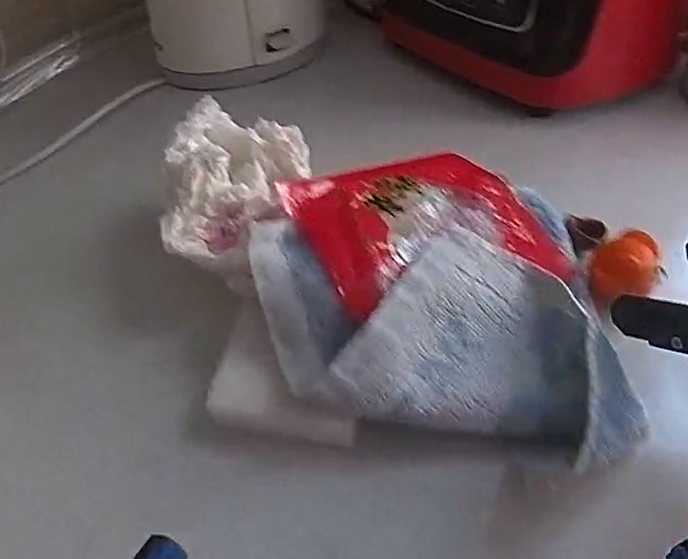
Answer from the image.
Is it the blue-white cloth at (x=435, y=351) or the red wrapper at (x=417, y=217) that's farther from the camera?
The farther one is the red wrapper.
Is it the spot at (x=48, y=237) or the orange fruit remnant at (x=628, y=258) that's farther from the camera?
The farther one is the spot at (x=48, y=237).
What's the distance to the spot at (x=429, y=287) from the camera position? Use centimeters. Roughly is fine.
23 cm, roughly.
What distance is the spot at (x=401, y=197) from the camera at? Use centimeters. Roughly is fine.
The spot at (x=401, y=197) sits about 27 cm away.
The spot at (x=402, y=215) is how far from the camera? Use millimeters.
Looks like 259 mm.
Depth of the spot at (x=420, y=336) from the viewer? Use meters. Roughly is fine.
Roughly 0.22 m from the viewpoint.
